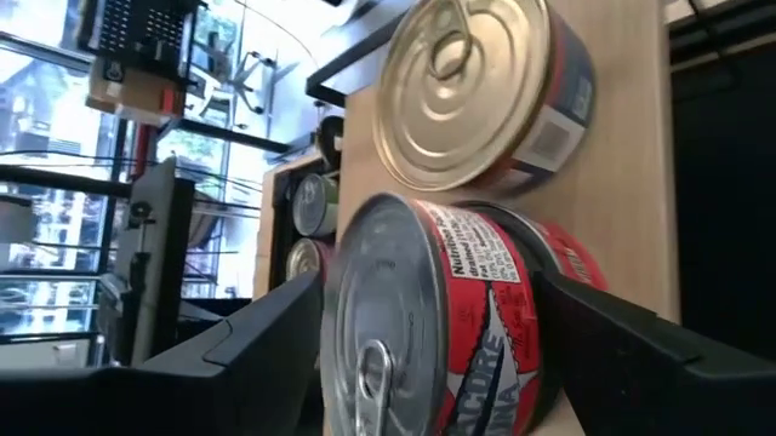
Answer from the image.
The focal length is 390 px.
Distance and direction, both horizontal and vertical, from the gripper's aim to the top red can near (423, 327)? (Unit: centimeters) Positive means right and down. -0.4, 0.2
